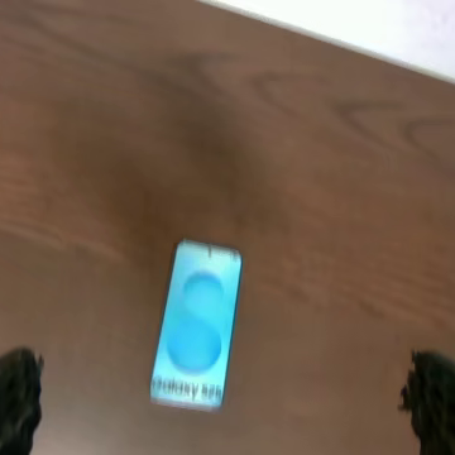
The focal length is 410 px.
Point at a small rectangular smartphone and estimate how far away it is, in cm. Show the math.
Location: (190, 368)
Endpoints: (184, 405), (208, 244)
Apparent size = √((208 − 184)² + (405 − 244)²) = 163 px
Real size ≈ 15.4 cm
Depth = focal length × real size / apparent size = 410 × 15.4 / 163 = 38.7 cm
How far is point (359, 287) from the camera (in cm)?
45.1
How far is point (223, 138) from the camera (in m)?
0.47
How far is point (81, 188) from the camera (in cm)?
41.4
